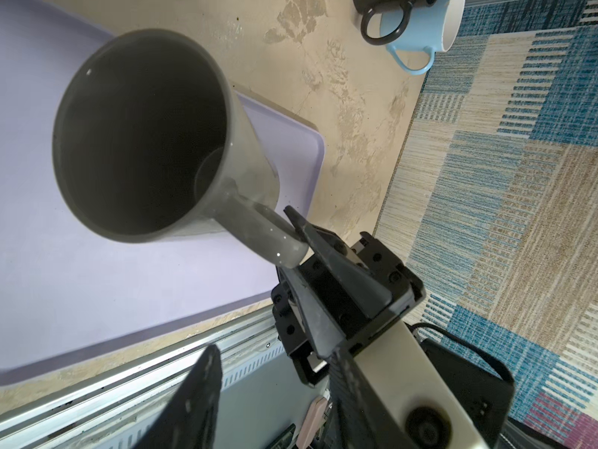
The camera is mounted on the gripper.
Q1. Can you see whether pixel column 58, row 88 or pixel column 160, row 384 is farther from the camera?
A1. pixel column 160, row 384

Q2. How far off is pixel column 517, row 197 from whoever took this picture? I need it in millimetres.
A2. 617

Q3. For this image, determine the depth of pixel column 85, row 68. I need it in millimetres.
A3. 91

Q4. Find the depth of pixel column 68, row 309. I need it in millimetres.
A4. 210

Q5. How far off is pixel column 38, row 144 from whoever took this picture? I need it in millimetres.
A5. 162

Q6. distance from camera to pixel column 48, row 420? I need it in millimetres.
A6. 230

